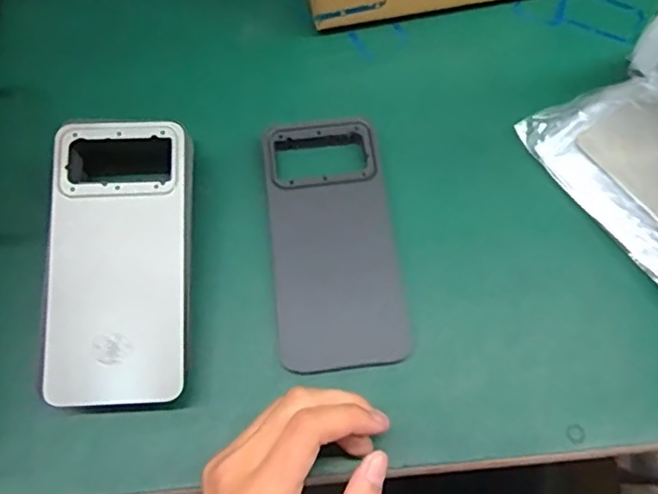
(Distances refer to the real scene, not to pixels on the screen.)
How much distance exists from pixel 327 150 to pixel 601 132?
0.182m

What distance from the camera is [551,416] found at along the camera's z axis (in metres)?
0.343

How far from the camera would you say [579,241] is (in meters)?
0.382

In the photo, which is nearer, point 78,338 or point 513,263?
point 78,338

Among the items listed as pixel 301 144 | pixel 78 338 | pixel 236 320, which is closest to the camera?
pixel 78 338

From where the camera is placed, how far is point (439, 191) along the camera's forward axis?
1.262ft

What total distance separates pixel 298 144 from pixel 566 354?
0.697 feet

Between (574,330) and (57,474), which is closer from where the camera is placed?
(57,474)

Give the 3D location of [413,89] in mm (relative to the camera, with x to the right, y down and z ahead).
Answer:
(59, -110, 415)

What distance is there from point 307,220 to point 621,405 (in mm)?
215

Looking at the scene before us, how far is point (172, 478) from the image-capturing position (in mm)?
327

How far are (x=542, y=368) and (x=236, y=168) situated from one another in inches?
8.86

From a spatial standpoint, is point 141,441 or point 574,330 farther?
point 574,330

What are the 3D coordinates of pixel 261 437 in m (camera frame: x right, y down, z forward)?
(-0.032, 0.091, 0.285)

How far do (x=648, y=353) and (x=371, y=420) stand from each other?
0.190 m

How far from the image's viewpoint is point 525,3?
0.453m

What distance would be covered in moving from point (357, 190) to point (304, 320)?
0.089 m

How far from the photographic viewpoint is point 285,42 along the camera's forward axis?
16.97 inches

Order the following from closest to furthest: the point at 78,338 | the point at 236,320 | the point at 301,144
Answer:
the point at 78,338
the point at 236,320
the point at 301,144

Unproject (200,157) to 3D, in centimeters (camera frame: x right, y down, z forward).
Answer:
(-8.2, -5.8, 38.4)

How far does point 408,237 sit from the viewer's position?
0.375 meters

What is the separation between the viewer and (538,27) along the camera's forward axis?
44.4 cm

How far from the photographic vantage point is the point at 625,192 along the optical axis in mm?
379
